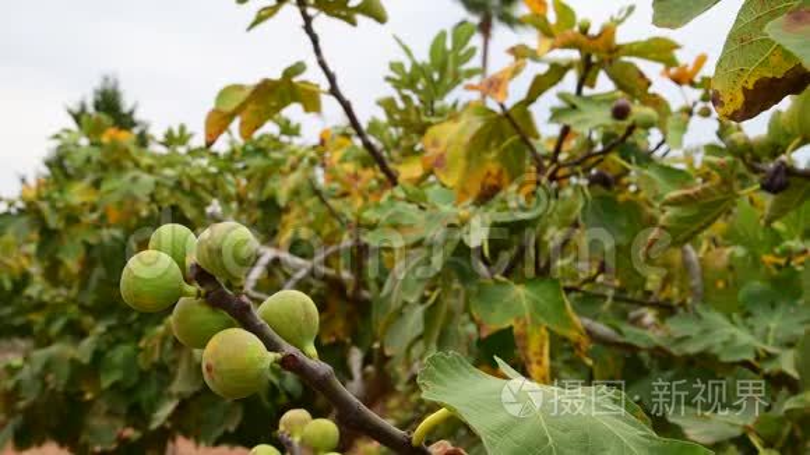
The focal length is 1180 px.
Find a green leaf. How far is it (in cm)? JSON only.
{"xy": [528, 307], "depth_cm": 124.6}
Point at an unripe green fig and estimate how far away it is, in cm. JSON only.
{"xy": [152, 282], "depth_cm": 77.7}
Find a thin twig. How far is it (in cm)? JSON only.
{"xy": [623, 297], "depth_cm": 160.6}
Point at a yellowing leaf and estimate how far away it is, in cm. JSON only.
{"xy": [478, 151], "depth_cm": 142.3}
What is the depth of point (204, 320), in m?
0.789
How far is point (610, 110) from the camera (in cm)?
140.4
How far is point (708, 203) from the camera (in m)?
1.179
